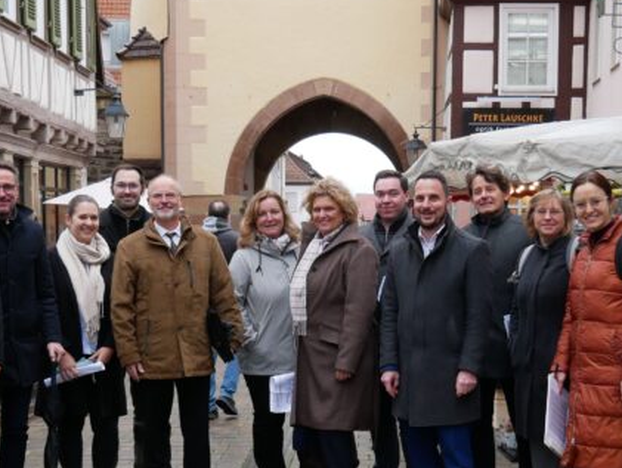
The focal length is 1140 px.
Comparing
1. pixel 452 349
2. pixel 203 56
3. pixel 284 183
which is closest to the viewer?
pixel 452 349

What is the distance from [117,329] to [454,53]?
1696cm

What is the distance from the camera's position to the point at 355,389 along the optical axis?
603 cm

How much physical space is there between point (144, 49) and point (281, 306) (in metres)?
20.6

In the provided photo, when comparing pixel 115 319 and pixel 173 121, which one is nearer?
pixel 115 319

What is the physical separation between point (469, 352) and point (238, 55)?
65.7ft

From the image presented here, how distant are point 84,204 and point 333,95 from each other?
19.0 metres

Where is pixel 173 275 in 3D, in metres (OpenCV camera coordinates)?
(-0.74, 0.22, 6.14)

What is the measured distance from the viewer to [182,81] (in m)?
24.9

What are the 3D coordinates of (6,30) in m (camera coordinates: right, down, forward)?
(-4.69, -3.13, 17.95)

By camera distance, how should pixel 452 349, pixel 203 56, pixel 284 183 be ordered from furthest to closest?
pixel 284 183 > pixel 203 56 > pixel 452 349

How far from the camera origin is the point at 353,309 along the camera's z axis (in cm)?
597

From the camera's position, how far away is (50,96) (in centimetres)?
2080

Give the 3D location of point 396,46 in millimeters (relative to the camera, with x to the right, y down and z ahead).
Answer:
(1850, -4032, 24969)

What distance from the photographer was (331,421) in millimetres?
6001

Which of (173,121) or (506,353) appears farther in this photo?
(173,121)

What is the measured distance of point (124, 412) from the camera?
6528 mm

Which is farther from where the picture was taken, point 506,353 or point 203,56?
point 203,56

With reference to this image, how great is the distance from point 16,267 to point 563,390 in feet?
9.29

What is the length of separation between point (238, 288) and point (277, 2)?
62.2 ft

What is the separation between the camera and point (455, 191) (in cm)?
1370

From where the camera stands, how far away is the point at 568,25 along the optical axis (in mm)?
21820

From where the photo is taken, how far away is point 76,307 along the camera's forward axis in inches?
246
